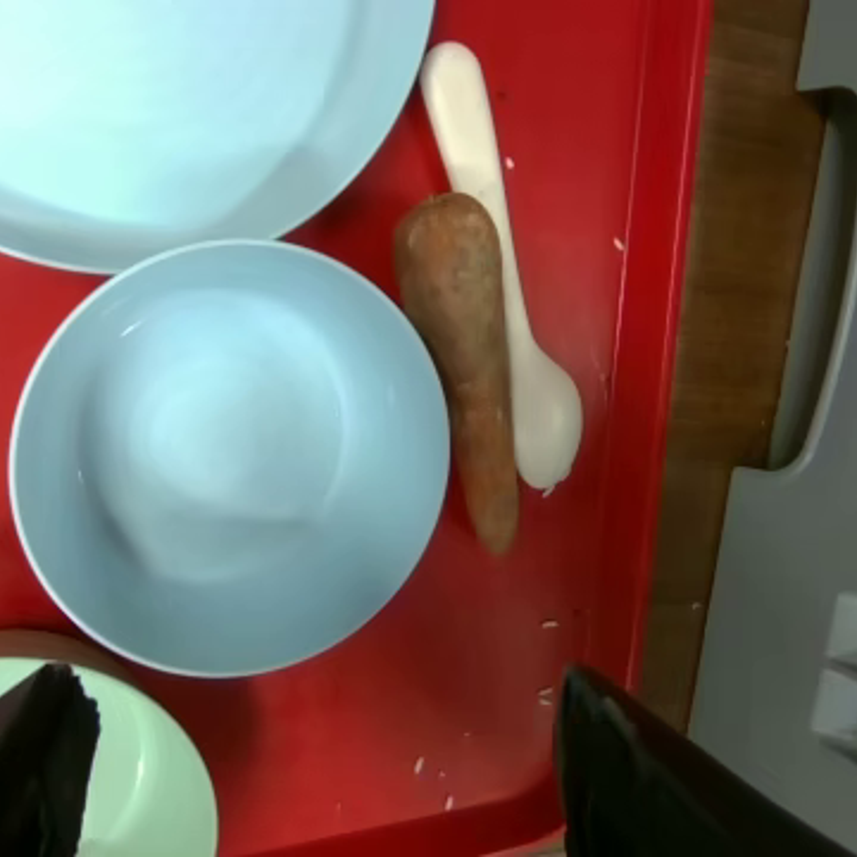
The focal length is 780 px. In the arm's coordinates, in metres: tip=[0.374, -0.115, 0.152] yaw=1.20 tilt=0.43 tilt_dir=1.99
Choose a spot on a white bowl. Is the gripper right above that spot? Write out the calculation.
White bowl: at (229, 453)
Where the gripper would land: (166, 462)
Gap right in the picture ≈ 0.020 m
Gap up in the picture ≈ 0.003 m
Picture right, in the arm's axes = (cos(yaw), sin(yaw)) = (cos(1.20), sin(1.20)) = (0.362, 0.932)
Picture up, in the arm's axes = (-sin(yaw), cos(yaw)) = (-0.932, 0.362)
Move = gap right × picture right + gap up × picture up = 0.020 × (0.362, 0.932) + 0.003 × (-0.932, 0.362) = (0.004, 0.020) m
Goal = tip + move = (0.374, -0.115) + (0.004, 0.020) = (0.378, -0.095) m
Distance to move = √(0.004² + 0.020²) = 0.02040 m
Lined up (within 0.02 m)? 0.02040 ≥ 0.02, so no
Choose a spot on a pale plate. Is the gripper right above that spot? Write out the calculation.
Pale plate: at (74, 120)
Where the gripper would land: (166, 462)
Gap right in the picture ≈ -0.024 m
Gap up in the picture ≈ 0.101 m
Picture right, in the arm's axes = (cos(yaw), sin(yaw)) = (cos(1.20), sin(1.20)) = (0.362, 0.932)
Picture up, in the arm's axes = (-sin(yaw), cos(yaw)) = (-0.932, 0.362)
Move = gap right × picture right + gap up × picture up = -0.024 × (0.362, 0.932) + 0.101 × (-0.932, 0.362) = (-0.103, 0.014) m
Goal = tip + move = (0.374, -0.115) + (-0.103, 0.014) = (0.271, -0.101) m
Distance to move = √((-0.103)² + 0.014²) = 0.104 m
Lined up (within 0.02 m)? 0.104 ≥ 0.02, so no
